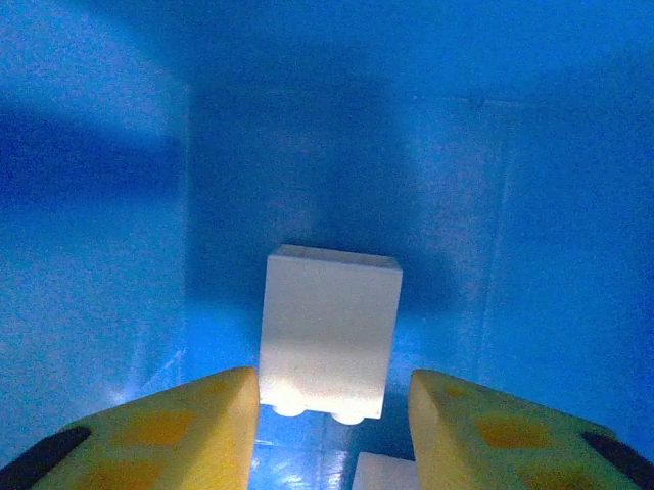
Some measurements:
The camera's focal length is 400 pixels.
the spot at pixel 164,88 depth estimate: 9.1 cm
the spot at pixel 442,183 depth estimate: 10.2 cm
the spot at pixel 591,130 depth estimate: 9.6 cm
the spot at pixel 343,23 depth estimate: 6.6 cm
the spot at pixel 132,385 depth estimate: 9.5 cm
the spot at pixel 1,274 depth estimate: 6.1 cm
